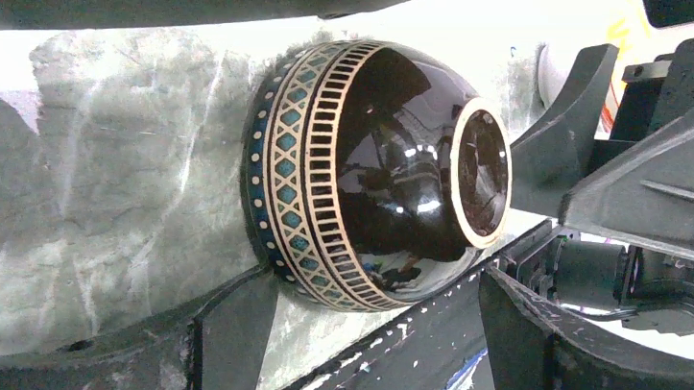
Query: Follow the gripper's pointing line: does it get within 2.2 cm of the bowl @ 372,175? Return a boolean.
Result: false
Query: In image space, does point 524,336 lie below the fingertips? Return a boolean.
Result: True.
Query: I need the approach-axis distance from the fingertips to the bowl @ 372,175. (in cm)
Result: Looks like 0.9 cm.
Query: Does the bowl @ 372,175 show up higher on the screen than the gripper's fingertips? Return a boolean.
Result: True.
